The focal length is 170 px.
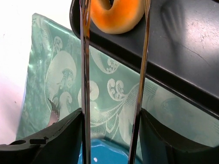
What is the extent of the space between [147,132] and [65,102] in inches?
10.21

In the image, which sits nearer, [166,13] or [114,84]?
[166,13]

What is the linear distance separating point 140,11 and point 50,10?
19.5 cm

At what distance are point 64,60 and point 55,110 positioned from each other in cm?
10.9

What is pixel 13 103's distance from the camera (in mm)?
454

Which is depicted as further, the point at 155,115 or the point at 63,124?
the point at 155,115

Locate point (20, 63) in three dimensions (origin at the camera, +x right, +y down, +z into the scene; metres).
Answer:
(-0.209, -0.042, 0.410)

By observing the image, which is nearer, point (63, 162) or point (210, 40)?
point (63, 162)

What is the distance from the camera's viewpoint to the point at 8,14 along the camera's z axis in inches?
16.23

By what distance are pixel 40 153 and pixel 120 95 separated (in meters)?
0.200

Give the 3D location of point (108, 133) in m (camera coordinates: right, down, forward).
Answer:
(-0.001, 0.088, 0.282)

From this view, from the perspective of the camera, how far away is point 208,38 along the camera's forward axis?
7.45 inches

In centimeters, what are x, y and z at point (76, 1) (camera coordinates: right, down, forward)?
(-5.1, -12.2, 26.9)

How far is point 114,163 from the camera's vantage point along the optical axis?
0.274 metres

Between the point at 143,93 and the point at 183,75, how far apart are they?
5.8 cm

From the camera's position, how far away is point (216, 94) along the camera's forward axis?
18.9 cm

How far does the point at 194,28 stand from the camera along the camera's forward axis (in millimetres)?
197

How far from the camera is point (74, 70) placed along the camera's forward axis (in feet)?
1.009

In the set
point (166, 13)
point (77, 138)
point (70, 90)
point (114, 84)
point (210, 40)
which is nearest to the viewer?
point (77, 138)

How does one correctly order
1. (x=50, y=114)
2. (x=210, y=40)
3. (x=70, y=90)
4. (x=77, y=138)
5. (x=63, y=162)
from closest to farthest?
(x=63, y=162)
(x=77, y=138)
(x=210, y=40)
(x=70, y=90)
(x=50, y=114)

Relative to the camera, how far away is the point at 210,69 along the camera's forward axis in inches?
7.50

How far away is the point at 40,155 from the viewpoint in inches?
2.53
